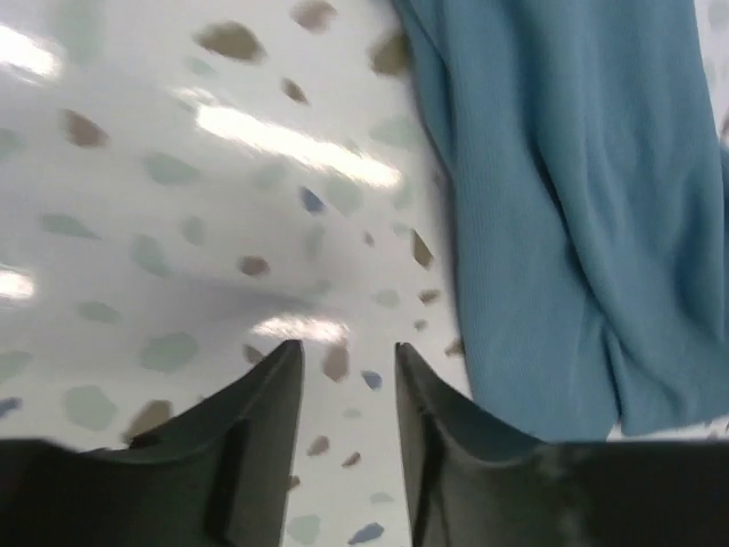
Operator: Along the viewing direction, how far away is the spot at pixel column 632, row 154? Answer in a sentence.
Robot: The spot at pixel column 632, row 154 is at a depth of 21.2 cm.
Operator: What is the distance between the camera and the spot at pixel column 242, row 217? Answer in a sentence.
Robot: In camera coordinates, the spot at pixel column 242, row 217 has a depth of 15.5 cm.
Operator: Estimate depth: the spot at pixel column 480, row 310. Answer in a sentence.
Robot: The distance between the camera and the spot at pixel column 480, row 310 comes out to 20.7 cm.
